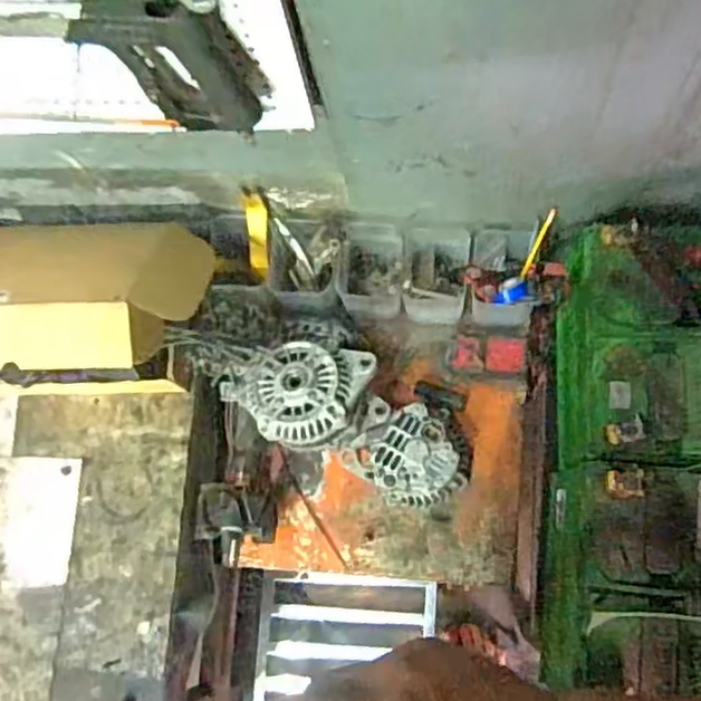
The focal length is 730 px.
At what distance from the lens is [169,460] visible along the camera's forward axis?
96.7cm

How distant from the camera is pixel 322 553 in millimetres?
983

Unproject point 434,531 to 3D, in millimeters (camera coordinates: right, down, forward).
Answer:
(117, 253, 968)

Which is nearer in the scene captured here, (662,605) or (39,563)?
(662,605)

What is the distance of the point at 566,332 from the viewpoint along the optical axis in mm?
1027

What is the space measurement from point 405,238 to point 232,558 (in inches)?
19.20

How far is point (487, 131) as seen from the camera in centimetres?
79.2

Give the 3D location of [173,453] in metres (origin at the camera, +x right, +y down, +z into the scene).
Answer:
(-0.230, 0.142, 0.969)

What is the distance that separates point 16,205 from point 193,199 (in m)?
0.255

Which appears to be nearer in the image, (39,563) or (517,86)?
(517,86)

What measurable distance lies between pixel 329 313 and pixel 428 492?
28.9cm

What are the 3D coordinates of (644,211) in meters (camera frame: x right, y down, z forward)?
(0.366, -0.167, 0.907)

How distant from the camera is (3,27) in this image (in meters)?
0.635

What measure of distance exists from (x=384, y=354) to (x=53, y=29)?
572mm

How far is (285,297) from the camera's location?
3.407 feet

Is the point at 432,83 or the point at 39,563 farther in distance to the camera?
the point at 39,563

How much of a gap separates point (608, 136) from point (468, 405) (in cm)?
39.3

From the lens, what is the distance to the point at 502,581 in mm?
941

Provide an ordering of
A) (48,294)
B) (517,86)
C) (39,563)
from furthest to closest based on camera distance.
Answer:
1. (39,563)
2. (48,294)
3. (517,86)

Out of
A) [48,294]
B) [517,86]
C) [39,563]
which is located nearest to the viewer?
[517,86]

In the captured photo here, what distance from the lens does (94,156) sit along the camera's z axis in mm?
975

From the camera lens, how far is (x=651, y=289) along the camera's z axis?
0.896m

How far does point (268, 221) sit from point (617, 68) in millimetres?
500
